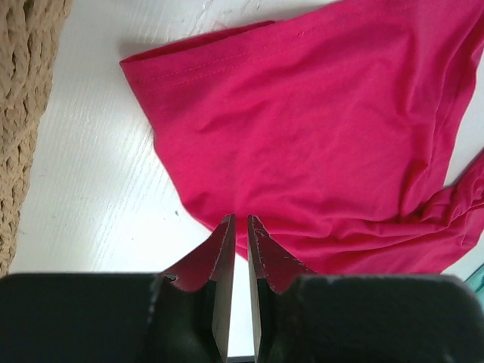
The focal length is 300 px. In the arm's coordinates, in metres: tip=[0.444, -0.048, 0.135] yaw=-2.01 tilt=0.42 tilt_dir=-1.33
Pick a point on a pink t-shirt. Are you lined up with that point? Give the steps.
Pink t-shirt: at (318, 135)
Going straight down, the gripper lands at: (195, 132)
Offset right in the image: about 0.110 m
Offset up in the image: about -0.019 m
Image right, in the arm's axes = (cos(yaw), sin(yaw)) = (cos(-2.01), sin(-2.01)) = (-0.425, -0.905)
Image up, in the arm's axes = (-sin(yaw), cos(yaw)) = (0.905, -0.425)
Move = offset right * image right + offset up * image up = 0.110 * (-0.425, -0.905) + (-0.019) * (0.905, -0.425) = (-0.064, -0.091) m
Goal = tip + move = (0.444, -0.048) + (-0.064, -0.091) = (0.380, -0.139) m
Length of the move = sqrt((-0.064)^2 + (-0.091)^2) = 0.111 m
Lined up (within 0.02 m)? 0.111 >= 0.02, so no
